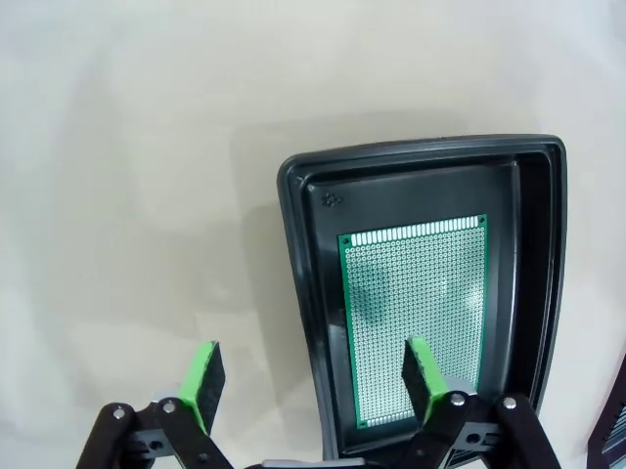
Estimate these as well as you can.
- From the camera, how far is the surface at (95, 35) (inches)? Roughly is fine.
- 5 inches
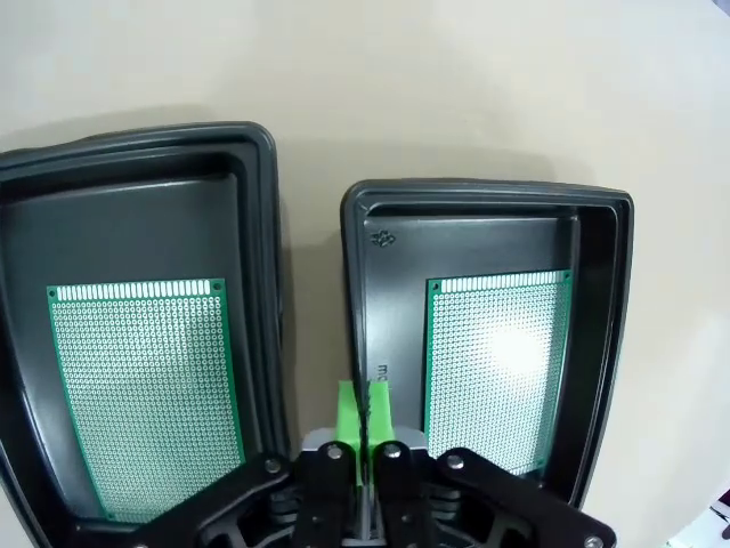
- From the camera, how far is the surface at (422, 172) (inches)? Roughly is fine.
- 7 inches
